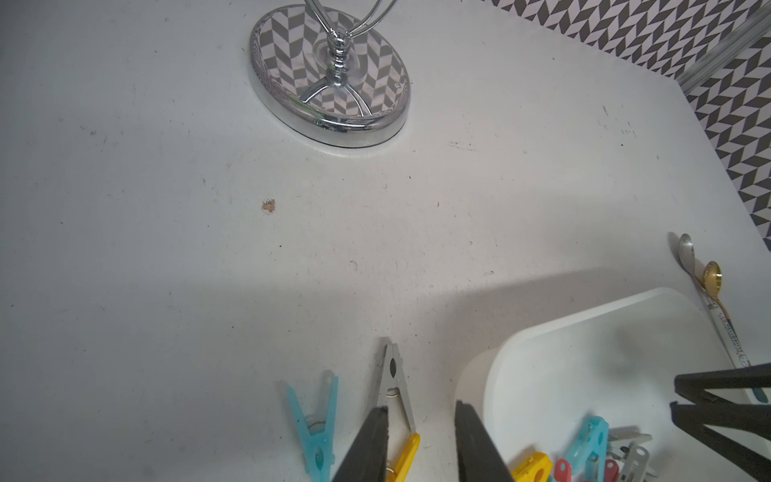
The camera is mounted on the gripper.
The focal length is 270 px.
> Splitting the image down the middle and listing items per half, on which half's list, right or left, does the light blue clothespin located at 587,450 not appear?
left
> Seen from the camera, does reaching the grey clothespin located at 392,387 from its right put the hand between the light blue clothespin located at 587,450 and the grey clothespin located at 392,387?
yes
